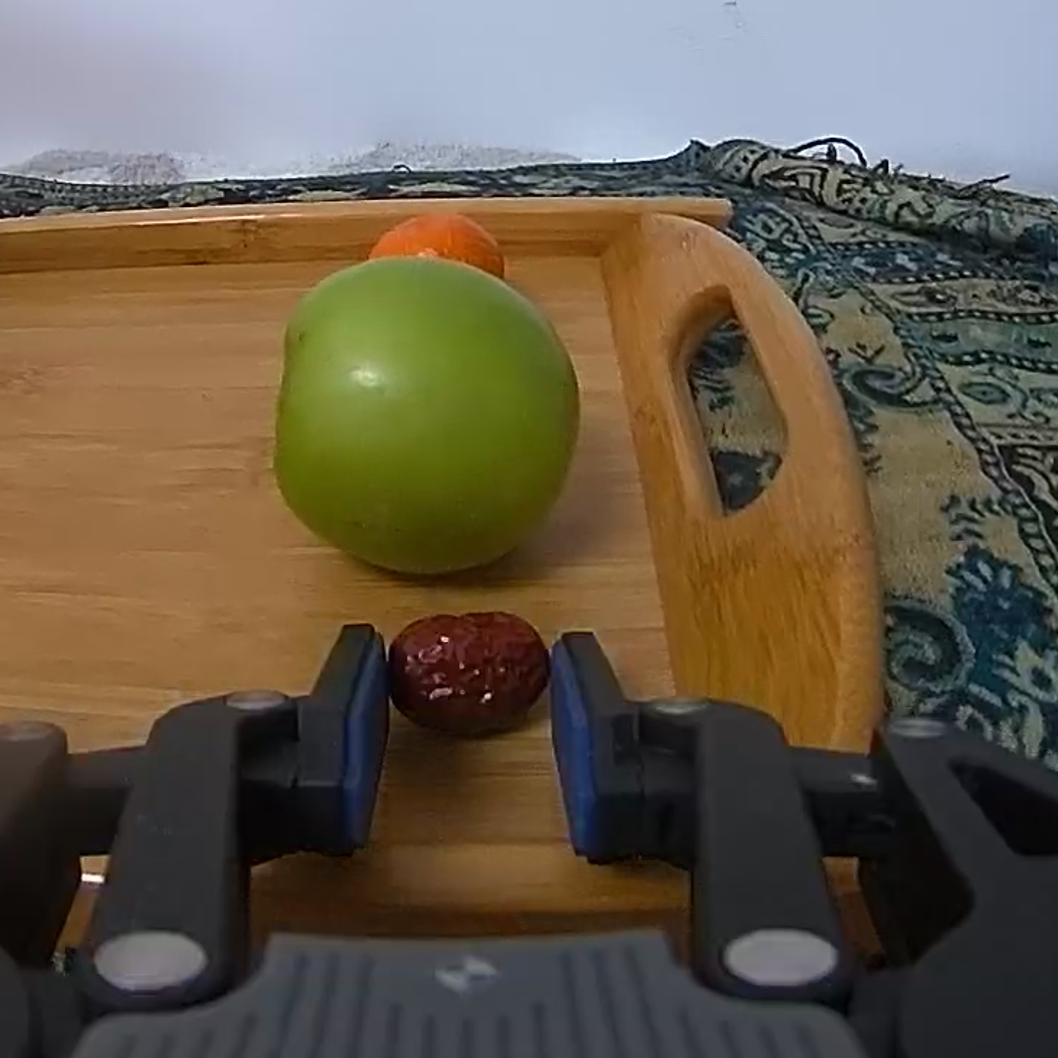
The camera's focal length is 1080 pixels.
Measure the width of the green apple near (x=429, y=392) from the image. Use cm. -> 5.3 cm
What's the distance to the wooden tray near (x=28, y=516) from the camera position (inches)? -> 9.0 in
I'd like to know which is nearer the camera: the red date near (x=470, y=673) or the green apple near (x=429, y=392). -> The red date
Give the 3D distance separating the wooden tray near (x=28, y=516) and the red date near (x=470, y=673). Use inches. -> 4.9 in
